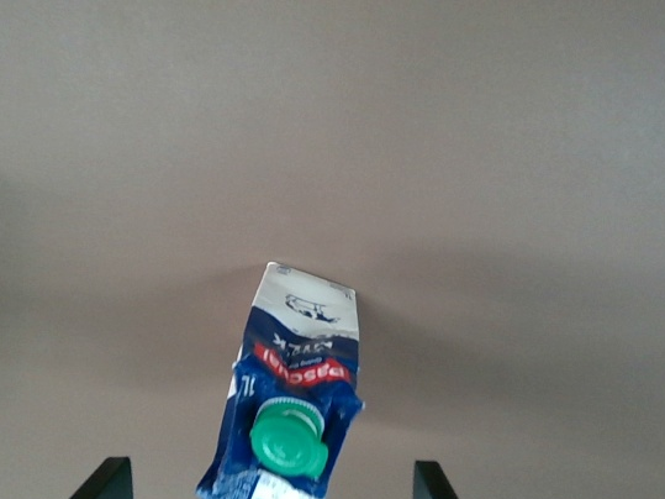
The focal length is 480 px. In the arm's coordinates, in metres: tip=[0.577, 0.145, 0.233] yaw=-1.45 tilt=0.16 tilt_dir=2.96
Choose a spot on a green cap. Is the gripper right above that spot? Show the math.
Green cap: pixel (288, 429)
Where the gripper would land: (288, 404)
Gap right in the picture ≈ 0.000 m
Gap up in the picture ≈ -0.006 m
Picture right, in the arm's axes = (cos(yaw), sin(yaw)) = (cos(-1.45), sin(-1.45)) = (0.121, -0.993)
Picture up, in the arm's axes = (-sin(yaw), cos(yaw)) = (0.993, 0.121)
Move = gap right · picture right + gap up · picture up = 0.000 · (0.121, -0.993) + (-0.006) · (0.993, 0.121) = (-0.006, -0.001) m
Goal = tip + move = (0.577, 0.145) + (-0.006, -0.001) = (0.571, 0.144) m
Distance to move = √((-0.006)² + (-0.001)²) = 0.006 m
Lined up (within 0.02 m)? 0.006 < 0.02, so yes
